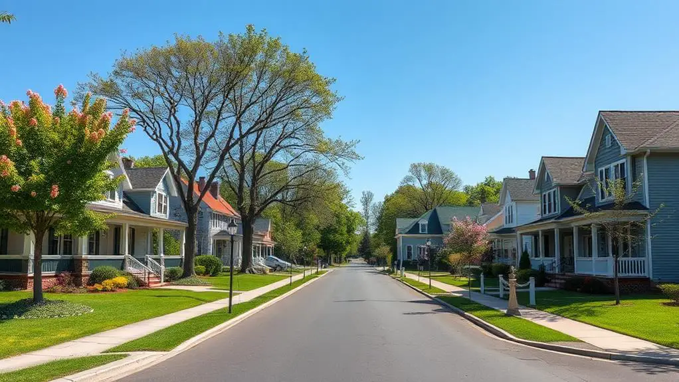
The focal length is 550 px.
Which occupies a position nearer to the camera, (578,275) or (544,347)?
(544,347)

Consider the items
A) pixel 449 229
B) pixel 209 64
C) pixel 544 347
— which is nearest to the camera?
pixel 544 347

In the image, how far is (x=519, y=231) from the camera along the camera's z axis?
37.4 m

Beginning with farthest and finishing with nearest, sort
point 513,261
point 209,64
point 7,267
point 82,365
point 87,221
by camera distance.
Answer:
1. point 513,261
2. point 209,64
3. point 7,267
4. point 87,221
5. point 82,365

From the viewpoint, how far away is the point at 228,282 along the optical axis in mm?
36250

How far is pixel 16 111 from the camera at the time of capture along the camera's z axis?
16.1m

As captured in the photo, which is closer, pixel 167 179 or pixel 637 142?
pixel 637 142

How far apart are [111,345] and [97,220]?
22.7 ft

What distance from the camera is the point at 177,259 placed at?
37969 millimetres

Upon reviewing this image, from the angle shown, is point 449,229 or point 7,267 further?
point 449,229

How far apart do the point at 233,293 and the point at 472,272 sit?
25.6m

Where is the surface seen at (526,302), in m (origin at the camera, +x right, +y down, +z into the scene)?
(7.42, 4.43, 21.91)

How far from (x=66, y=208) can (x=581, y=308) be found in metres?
17.1

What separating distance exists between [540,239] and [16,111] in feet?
95.7

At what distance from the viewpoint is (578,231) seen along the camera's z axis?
31250mm

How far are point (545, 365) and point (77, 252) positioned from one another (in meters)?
24.4

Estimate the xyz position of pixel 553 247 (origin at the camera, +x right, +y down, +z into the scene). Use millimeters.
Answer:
(14455, 3810, 37250)

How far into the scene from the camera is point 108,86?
32.7 m

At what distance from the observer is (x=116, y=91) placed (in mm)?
33156

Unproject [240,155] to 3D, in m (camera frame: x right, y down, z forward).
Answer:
(-8.44, -2.99, 46.94)

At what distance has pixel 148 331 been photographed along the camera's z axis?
13930mm

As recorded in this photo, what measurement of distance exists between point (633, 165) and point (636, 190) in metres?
6.03

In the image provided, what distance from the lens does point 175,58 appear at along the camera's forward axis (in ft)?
106
